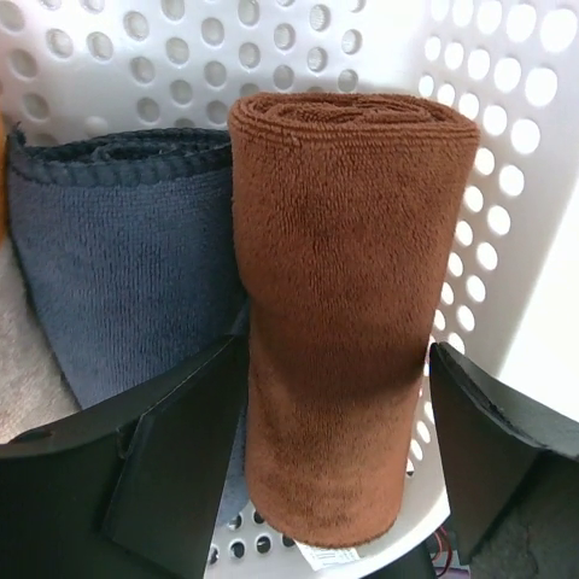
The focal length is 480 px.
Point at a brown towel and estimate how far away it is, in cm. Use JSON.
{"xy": [350, 180], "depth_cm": 10.6}
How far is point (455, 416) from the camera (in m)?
0.110
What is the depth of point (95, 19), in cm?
13.2
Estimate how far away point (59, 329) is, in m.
0.134
